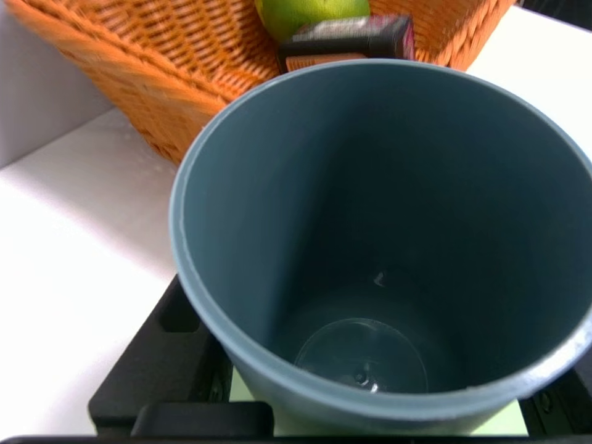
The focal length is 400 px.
[request] How far away does point (44, 421) sit from the point where this was shot? Reply in plain English.
[reply] Somewhere near 15.8 centimeters.
[request] Estimate the distance that separates point (22, 215) and point (291, 390). Reply in plain English.
[reply] They're about 22.1 centimeters apart.
[request] What's the additional depth of point (363, 126) compared with point (150, 352)? Reply in plain English.
[reply] Something like 2.0 centimeters.
